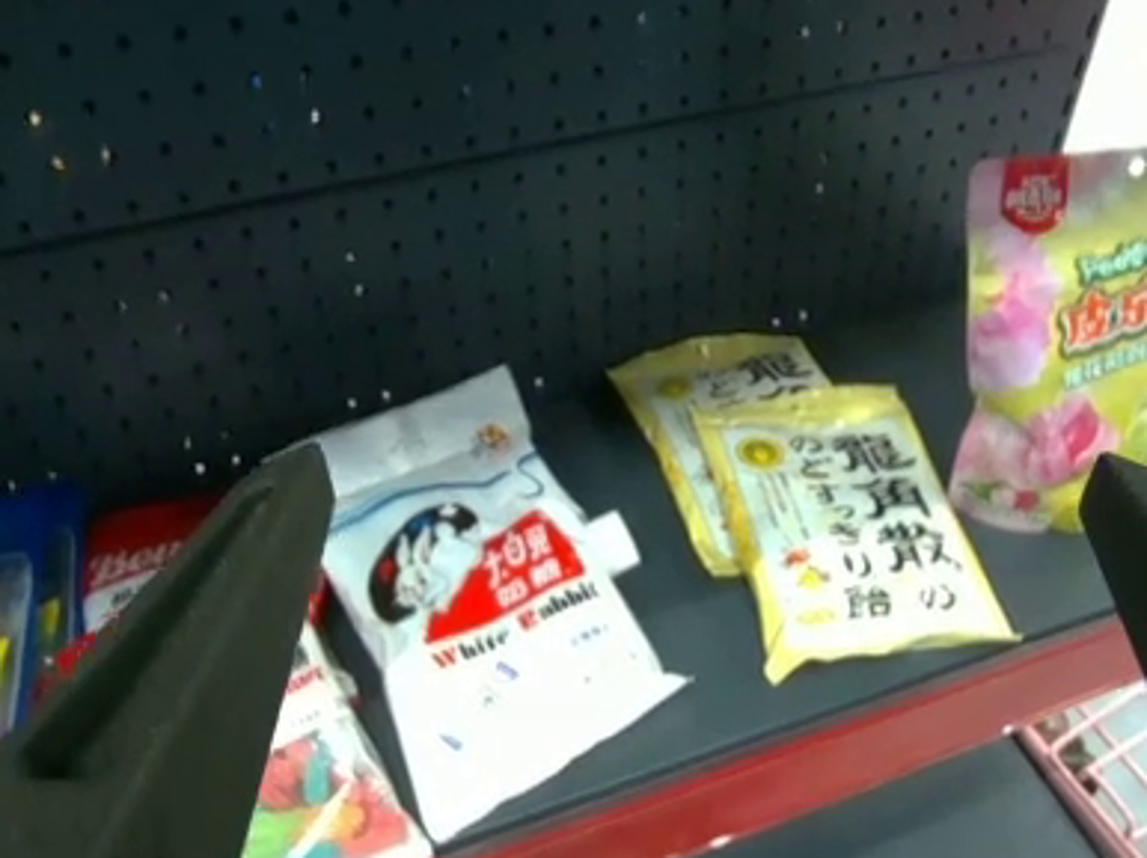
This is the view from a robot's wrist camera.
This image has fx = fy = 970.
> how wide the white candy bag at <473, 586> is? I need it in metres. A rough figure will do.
0.12
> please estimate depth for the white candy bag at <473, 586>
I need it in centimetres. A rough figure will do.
48
